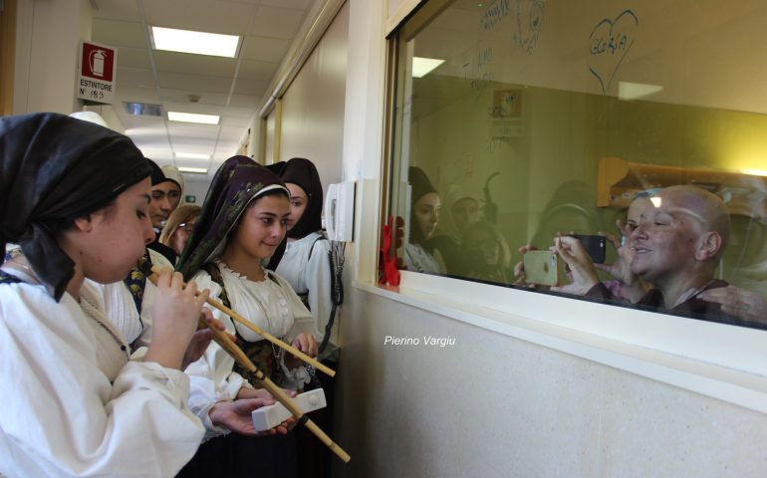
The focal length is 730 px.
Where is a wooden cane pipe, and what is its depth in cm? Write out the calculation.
Location: (266, 383)
Opposite edges: (152, 272), (348, 461)
Size in the image = sqrt((348 - 152)^2 + (461 - 272)^2) = 272 px
Physical size ≈ 42.0 cm
Depth = focal length * physical size / size in the image = 730 * 42.0 / 272 = 112.7 cm
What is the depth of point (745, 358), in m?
0.803
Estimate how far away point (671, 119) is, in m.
1.068
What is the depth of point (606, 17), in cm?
114.8
